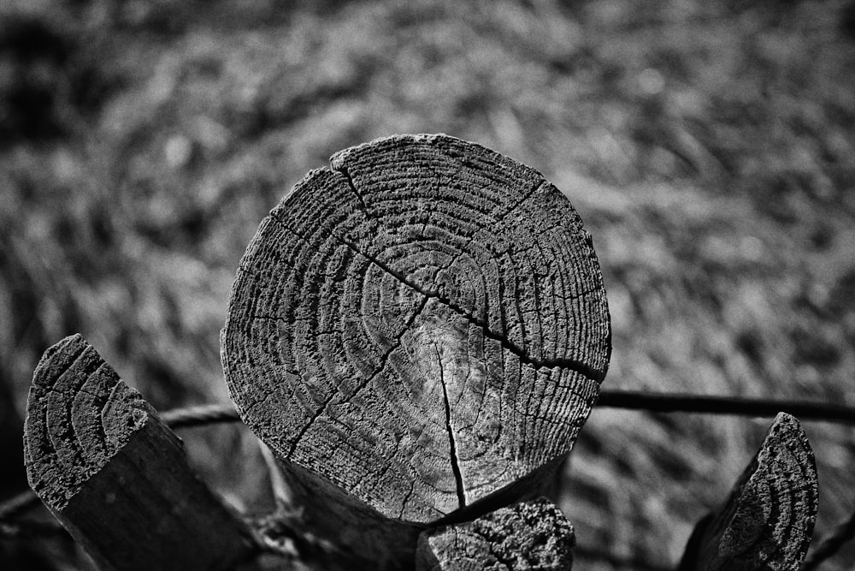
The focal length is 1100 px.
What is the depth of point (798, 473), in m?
0.275
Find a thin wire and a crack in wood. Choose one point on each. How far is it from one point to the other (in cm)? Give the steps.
Thin wire: pixel (199, 415), depth ≈ 33.4 cm
Crack in wood: pixel (451, 436), depth ≈ 26.2 cm
Gap across the image ≈ 7.5 cm
Depth gap = 33.4 - 26.2 = 7.2 cm
Total distance = sqrt(gap across the image^2 + depth gap^2) = sqrt(7.5^2 + 7.2^2) = 10.4 cm
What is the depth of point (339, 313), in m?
0.269
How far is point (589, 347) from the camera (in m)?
0.273
